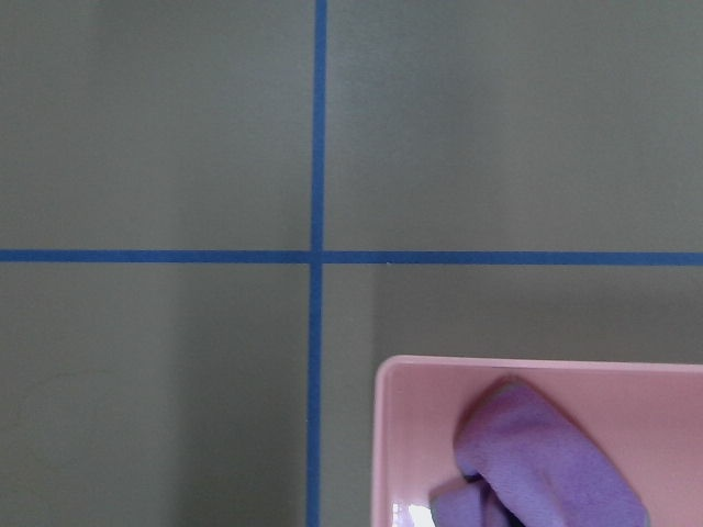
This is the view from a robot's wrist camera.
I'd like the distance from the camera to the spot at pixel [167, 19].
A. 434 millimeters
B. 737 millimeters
A
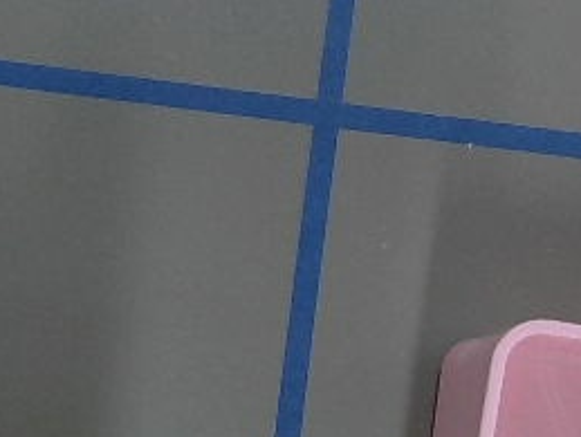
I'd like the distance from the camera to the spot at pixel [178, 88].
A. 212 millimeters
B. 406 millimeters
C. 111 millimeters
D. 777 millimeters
B
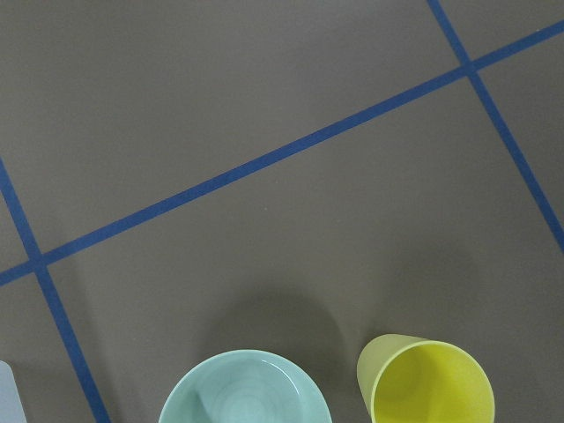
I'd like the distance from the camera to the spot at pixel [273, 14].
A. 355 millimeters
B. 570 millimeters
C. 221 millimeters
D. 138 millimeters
A
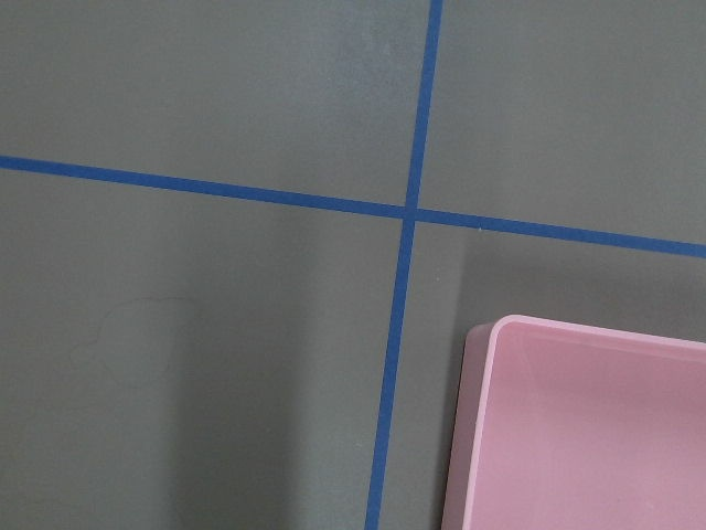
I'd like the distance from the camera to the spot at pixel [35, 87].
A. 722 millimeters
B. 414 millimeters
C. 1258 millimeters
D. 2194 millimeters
B
